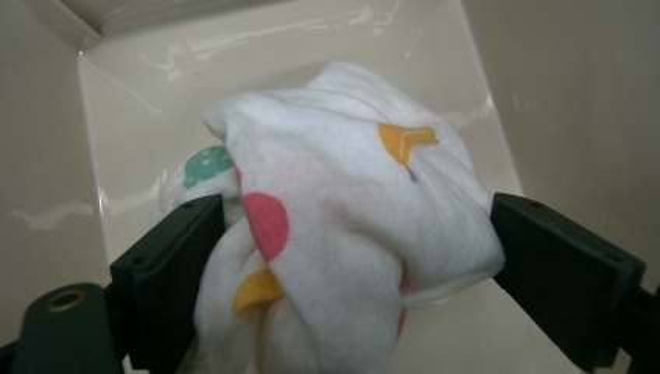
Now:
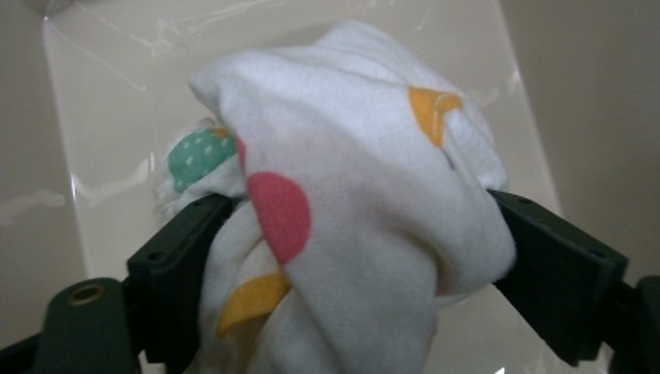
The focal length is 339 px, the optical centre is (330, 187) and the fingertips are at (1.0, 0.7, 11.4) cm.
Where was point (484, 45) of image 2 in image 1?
[461, 74]
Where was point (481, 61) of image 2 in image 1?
[459, 88]
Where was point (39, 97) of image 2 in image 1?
[73, 120]
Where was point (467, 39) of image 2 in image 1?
[446, 68]
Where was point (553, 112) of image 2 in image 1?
[521, 135]
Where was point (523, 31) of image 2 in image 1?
[494, 63]
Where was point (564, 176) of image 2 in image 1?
[533, 191]
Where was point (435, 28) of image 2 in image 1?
[418, 58]
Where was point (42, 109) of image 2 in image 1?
[76, 130]
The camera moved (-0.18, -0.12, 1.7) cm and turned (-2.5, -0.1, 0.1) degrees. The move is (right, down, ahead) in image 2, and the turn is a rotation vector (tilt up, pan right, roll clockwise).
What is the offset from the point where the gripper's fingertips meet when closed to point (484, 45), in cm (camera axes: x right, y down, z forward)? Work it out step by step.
Same point in image 1: (461, 74)
Lens distortion: small, but there's too little parallax to triangulate reliably
Depth ≈ 14.0 cm
Right of the camera = (x - centre x) × depth / focal length = (484 - 330) × 14.0 / 339 = 6.4 cm
Down from the camera = (y - centre y) × depth / focal length = (45 - 187) × 14.0 / 339 = -5.9 cm
From the fingertips = (right, down, depth) - fingertips = (6.4, -5.9, 14.0) - (1.0, 0.7, 11.4) = (5.4, -6.6, 2.6) cm
If I closed now, would that point be between the fingertips? no
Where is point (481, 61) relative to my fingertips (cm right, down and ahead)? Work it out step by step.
Same point in image 1: (459, 88)
Lens distortion: small
With the camera's turn undone = (459, 88) rotated by (2.5, 0.1, -0.1) degrees = (461, 71)
Parallax in x = 461 - 481 = -20 px
Pixels from centre = 461 - 330 = 131 px
Depth = (focal length × move right - pixels from centre × move ahead) / parallax = (339 × (-0.18) - 131 × 1.7) / (-20) = (-61.02 - 222.7) / (-20) = -283.72 / (-20) = 14.2 cm
Right of the camera = (x - centre x) × depth / focal length = (481 - 330) × 14.2 / 339 = 6.3 cm
Down from the camera = (y - centre y) × depth / focal length = (61 - 187) × 14.2 / 339 = -5.3 cm
From the fingertips = (right, down, depth) - fingertips = (6.3, -5.3, 14.2) - (1.0, 0.7, 11.4) = (5.3, -6.0, 2.8) cm
If I closed now, would that point be between the fingertips? no
